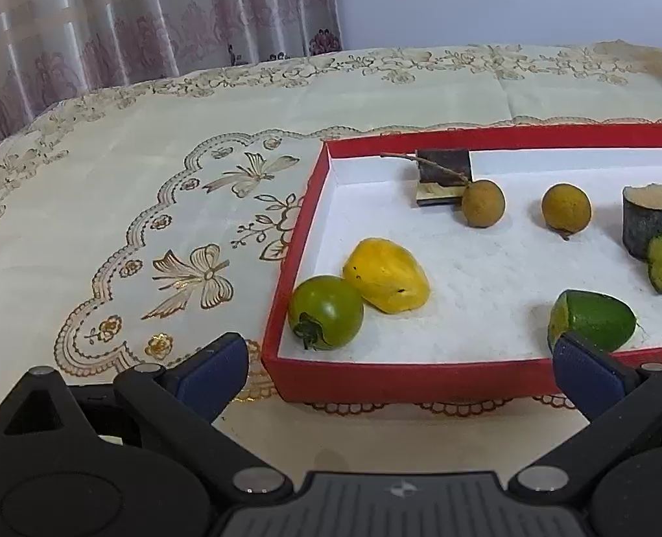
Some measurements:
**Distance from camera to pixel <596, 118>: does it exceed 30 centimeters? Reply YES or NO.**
YES.

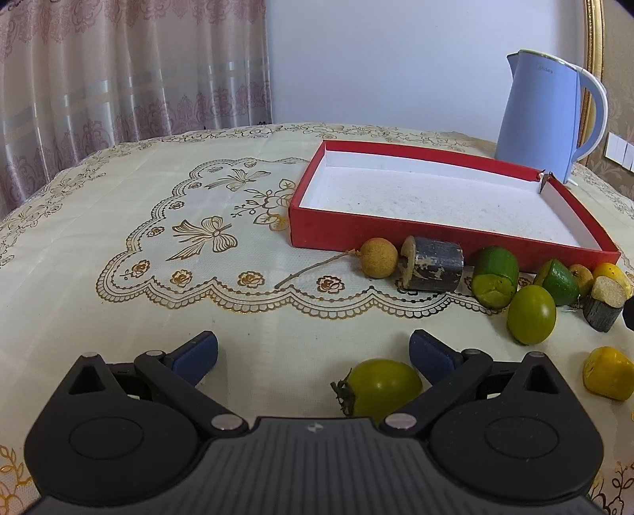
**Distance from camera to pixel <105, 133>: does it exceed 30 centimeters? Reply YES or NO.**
YES.

